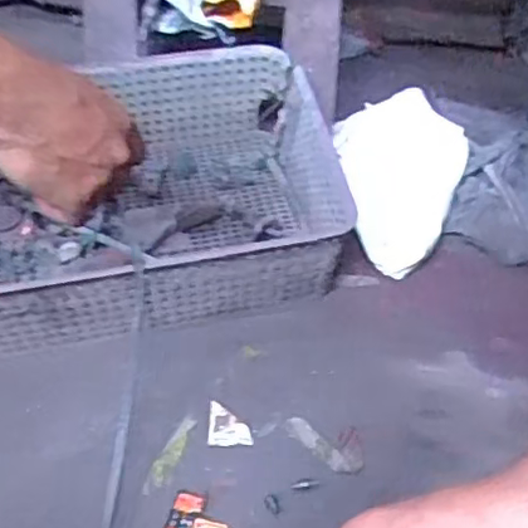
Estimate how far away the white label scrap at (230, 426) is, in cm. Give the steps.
Endpoints: (216, 400), (216, 447)
True span ≈ 3.8 cm
Span in the image = 447 − 400 = 47 px
Focal length ≈ 740 px
Distance = focal length × true span ÷ span in the image = 740 × 3.8 ÷ 47 = 59.8 cm
